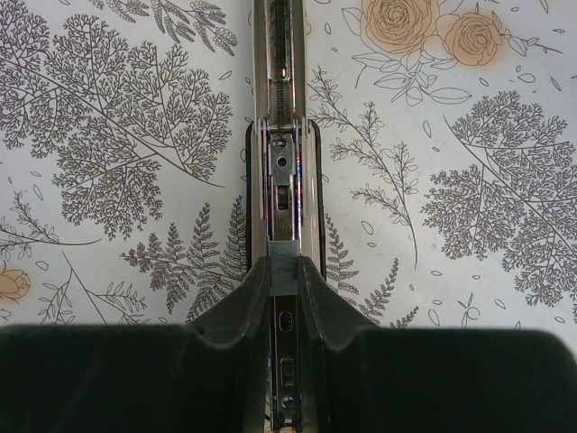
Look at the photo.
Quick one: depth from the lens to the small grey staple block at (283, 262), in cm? about 14.8 cm
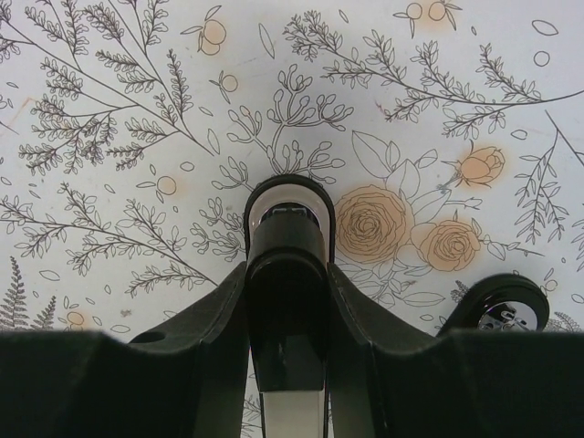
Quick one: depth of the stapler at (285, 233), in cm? about 12.2 cm
